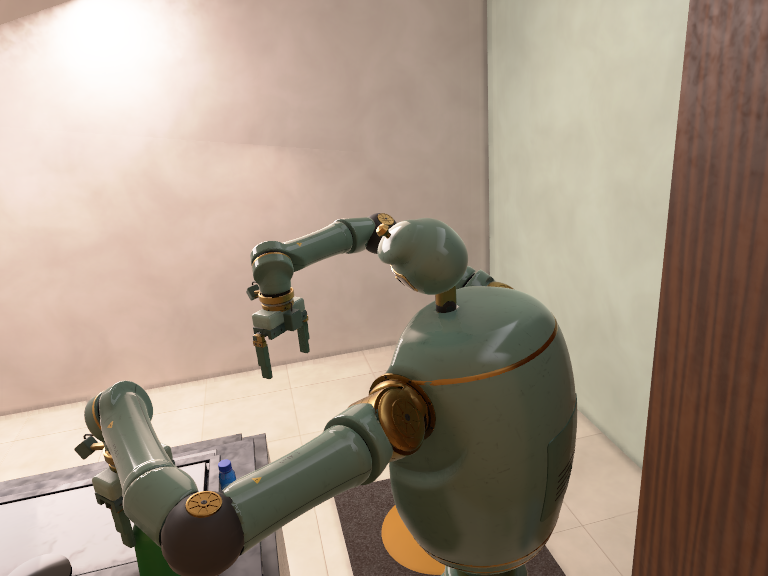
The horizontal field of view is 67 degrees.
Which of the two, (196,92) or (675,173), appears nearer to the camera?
(675,173)

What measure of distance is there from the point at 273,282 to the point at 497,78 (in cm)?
264.8

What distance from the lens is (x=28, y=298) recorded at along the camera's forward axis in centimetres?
319.9

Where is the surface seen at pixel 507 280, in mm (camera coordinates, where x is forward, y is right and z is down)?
(3602, 773, -47)

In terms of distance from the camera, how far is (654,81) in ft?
6.838

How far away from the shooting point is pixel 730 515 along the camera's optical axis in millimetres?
1404

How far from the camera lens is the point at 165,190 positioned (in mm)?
3190

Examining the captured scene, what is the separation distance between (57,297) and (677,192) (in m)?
3.153

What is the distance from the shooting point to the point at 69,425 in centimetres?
322.2

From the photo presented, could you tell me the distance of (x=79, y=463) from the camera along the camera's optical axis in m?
2.882

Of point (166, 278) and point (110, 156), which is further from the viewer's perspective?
point (166, 278)

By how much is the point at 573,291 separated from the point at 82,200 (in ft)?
8.612

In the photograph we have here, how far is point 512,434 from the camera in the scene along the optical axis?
2.904 ft

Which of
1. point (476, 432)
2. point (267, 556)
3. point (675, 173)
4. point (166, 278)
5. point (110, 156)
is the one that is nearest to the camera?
point (476, 432)

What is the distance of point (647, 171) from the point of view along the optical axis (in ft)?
7.201

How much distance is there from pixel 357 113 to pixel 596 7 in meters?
1.411

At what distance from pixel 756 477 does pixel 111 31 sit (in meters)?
3.213

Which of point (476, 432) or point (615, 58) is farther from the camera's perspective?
point (615, 58)

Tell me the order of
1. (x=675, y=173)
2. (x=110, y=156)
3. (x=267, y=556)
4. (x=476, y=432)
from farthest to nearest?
(x=110, y=156)
(x=675, y=173)
(x=267, y=556)
(x=476, y=432)

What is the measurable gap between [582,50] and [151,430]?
238.9 centimetres

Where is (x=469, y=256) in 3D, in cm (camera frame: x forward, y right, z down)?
(378.2, 56.2, -20.7)

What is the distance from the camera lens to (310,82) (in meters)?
3.191

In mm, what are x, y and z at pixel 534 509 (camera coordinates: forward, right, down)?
(957, 250, 369)
